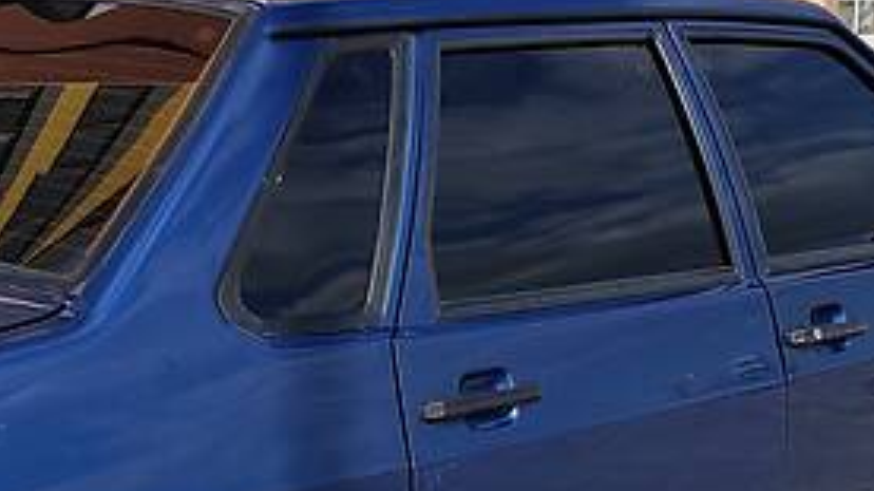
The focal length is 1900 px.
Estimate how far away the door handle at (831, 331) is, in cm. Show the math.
Endpoints: (785, 333), (867, 333)
Actual span: about 12.9 cm
Span in pixels = 867 - 785 = 82 px
Distance from the camera = focal length * actual span / span in pixels = 1900 * 12.9 / 82 = 298.9 cm
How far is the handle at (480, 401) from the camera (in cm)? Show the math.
Endpoints: (422, 408), (541, 391)
Actual span: about 15.2 cm
Span in pixels = sqrt((541 - 422)^2 + (408 - 391)^2) = 120 px
Distance from the camera = focal length * actual span / span in pixels = 1900 * 15.2 / 120 = 240.7 cm
